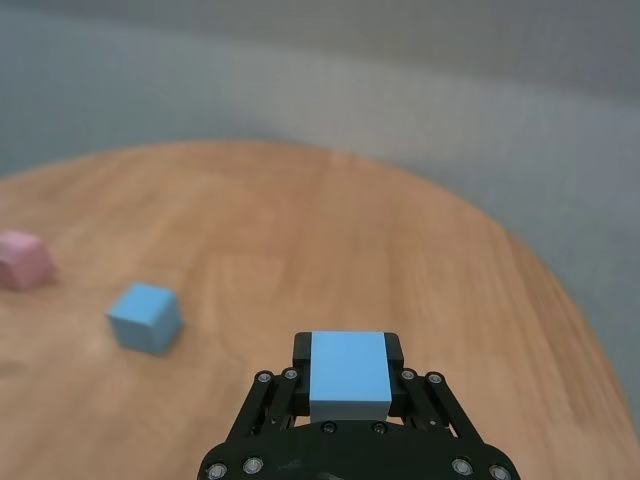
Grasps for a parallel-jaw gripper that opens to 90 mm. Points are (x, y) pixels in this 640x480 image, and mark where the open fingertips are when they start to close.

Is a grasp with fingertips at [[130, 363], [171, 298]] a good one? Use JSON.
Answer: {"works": true}

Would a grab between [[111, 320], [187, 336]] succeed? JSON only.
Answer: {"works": true}

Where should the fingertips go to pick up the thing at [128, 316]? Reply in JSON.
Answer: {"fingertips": [[87, 327], [210, 331]]}

